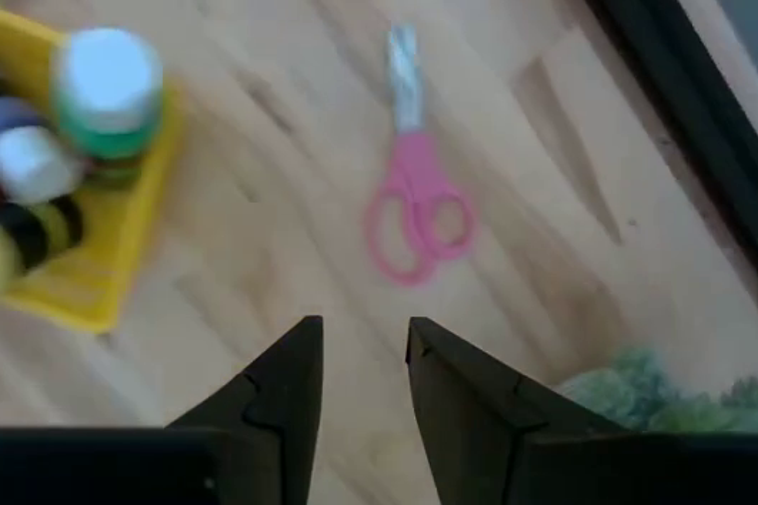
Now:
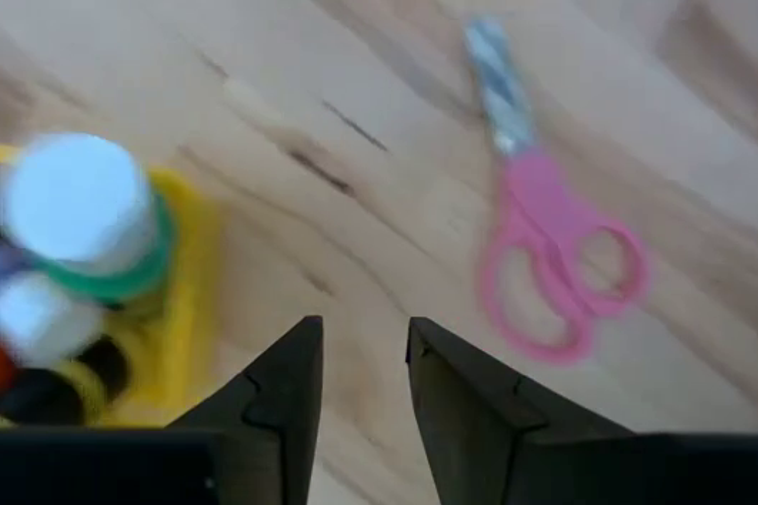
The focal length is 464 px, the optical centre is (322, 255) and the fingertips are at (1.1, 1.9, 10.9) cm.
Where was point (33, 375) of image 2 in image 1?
[14, 208]
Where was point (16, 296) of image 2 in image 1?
[15, 142]
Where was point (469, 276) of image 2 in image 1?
[359, 213]
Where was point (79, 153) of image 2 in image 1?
[125, 42]
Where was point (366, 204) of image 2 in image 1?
[297, 143]
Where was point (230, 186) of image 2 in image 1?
[199, 103]
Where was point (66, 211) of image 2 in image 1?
[110, 77]
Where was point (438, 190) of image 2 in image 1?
[352, 144]
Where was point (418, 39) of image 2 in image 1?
[358, 30]
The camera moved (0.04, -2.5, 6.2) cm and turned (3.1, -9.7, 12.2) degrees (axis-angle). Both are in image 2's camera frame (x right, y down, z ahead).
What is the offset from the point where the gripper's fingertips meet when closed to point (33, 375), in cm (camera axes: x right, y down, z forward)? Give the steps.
In image 1: (14, 208)
Lens distortion: small
Without the rotation = (14, 208) rotated by (-3.1, 9.7, -12.2) degrees = (116, 288)
Shift in y = 288 - 375 = -87 px
Pixels from centre = 288 - 255 = 33 px
Depth = (focal length * move down - pixels from centre * move ahead) / shift = (464 * (-2.5) - 33 * 6.2) / (-87) = (-1160 - 204.6) / (-87) = -1364.6 / (-87) = 15.7 cm
Right of the camera = (x - centre x) * depth / focal length = (33 - 322) * 15.7 / 464 = -9.8 cm
Down from the camera = (y - centre y) * depth / focal length = (375 - 255) * 15.7 / 464 = 4.1 cm
From the fingertips = (right, down, depth) - fingertips = (-9.8, 4.1, 15.7) - (1.1, 1.9, 10.9) = (-10.9, 2.2, 4.8) cm
Would the fingertips close on that exact spot? no
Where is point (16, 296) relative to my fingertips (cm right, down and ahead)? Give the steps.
In image 1: (15, 142)
Lens distortion: small
Without the rotation = (15, 142) rotated by (-3.1, 9.7, -12.2) degrees = (107, 230)
Shift in x = 107 - 16 = 91 px
Pixels from centre = 107 - 322 = -215 px
Depth = (focal length * move right - pixels from centre * move ahead) / shift = (464 * 0.04 - (-215) * 6.2) / 91 = (18.56 - (-1333)) / 91 = 1351.56 / 91 = 14.9 cm
Right of the camera = (x - centre x) * depth / focal length = (16 - 322) * 14.9 / 464 = -9.8 cm
Down from the camera = (y - centre y) * depth / focal length = (296 - 255) * 14.9 / 464 = 1.3 cm
From the fingertips = (right, down, depth) - fingertips = (-9.8, 1.3, 14.9) - (1.1, 1.9, 10.9) = (-10.9, -0.6, 4.0) cm
Would the fingertips close on that exact spot? no
